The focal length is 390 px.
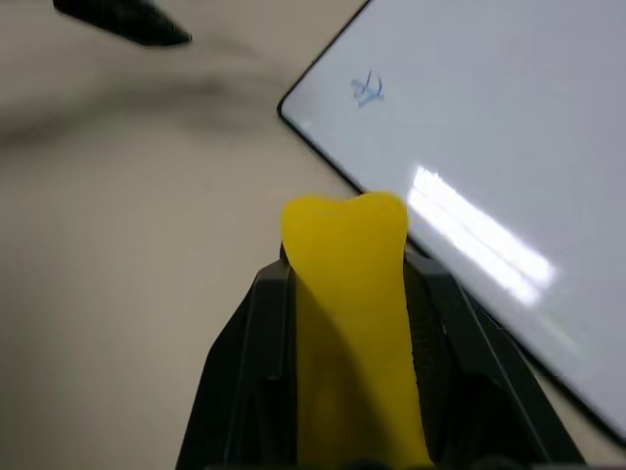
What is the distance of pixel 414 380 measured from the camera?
0.081m

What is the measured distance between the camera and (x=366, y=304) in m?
0.088

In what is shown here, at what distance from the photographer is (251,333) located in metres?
0.067

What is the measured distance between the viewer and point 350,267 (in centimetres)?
9.3

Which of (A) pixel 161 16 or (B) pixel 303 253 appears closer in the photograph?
(B) pixel 303 253

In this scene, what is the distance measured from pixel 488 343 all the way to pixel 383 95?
0.645ft

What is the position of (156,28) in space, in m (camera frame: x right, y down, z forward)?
(-0.091, -0.123, 0.229)

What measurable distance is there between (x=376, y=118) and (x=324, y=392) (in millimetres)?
183

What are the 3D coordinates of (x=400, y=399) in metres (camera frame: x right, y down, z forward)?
(0.019, 0.034, 0.080)

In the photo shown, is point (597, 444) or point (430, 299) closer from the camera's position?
point (430, 299)

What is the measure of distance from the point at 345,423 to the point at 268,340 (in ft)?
0.097

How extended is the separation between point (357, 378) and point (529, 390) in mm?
33

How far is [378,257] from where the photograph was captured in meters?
0.095

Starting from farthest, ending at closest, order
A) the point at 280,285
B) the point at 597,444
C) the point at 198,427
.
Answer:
the point at 597,444
the point at 280,285
the point at 198,427

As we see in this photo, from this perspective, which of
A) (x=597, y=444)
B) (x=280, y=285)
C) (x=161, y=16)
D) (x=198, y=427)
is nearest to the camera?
(x=198, y=427)

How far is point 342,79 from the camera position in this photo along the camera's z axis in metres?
0.253

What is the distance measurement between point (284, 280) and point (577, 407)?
0.133 meters

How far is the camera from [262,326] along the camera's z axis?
0.068m

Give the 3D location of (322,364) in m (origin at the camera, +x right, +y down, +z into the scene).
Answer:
(0.003, 0.028, 0.084)

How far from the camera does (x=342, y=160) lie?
23.3cm

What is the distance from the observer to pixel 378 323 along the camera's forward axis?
86 mm

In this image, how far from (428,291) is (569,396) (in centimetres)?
11.2

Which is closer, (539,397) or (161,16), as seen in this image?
(539,397)
